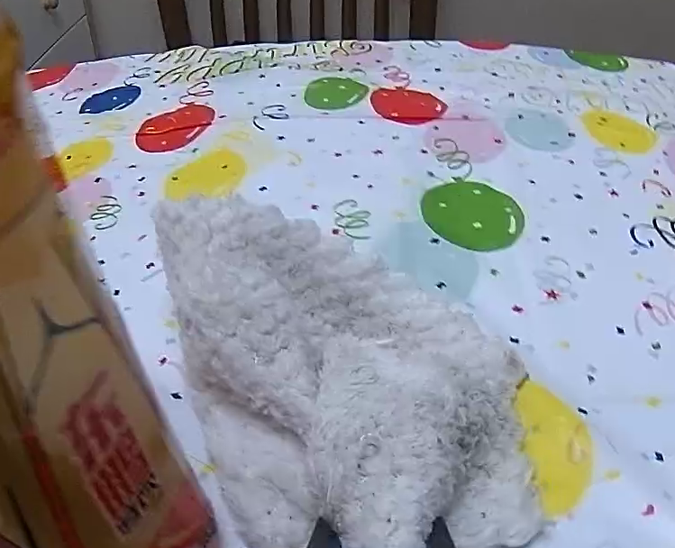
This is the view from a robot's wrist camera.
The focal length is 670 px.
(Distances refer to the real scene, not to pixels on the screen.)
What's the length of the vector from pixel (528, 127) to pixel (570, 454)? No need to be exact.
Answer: 8 inches.
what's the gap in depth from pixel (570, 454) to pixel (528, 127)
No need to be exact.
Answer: 6 inches.
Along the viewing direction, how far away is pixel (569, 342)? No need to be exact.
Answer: 9 inches.
